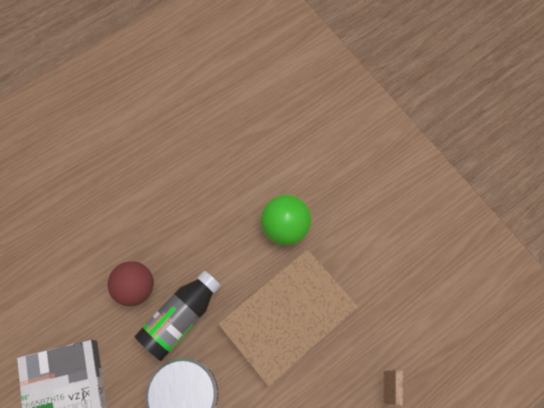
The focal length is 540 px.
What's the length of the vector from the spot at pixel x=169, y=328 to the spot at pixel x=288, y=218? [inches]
7.8 in.
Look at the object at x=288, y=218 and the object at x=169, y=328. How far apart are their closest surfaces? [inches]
3.4 in.
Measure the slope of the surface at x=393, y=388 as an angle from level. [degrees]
88°.
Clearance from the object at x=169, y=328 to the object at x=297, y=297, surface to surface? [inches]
0.8 in.
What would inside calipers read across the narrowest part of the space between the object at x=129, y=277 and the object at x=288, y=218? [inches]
6.0 in.
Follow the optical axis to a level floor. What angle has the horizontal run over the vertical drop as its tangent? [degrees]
18°.
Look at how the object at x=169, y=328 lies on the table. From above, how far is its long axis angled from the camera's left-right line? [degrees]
49°.
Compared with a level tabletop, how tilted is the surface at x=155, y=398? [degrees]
0°.
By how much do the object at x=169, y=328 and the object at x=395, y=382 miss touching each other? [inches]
9.2 in.
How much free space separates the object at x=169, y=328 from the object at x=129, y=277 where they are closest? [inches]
0.8 in.
